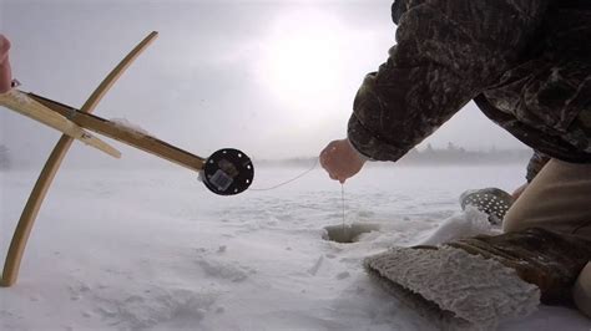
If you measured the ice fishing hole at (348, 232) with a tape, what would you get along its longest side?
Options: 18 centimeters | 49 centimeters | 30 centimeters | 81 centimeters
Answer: 18 centimeters
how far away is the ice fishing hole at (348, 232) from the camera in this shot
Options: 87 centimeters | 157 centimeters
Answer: 157 centimeters
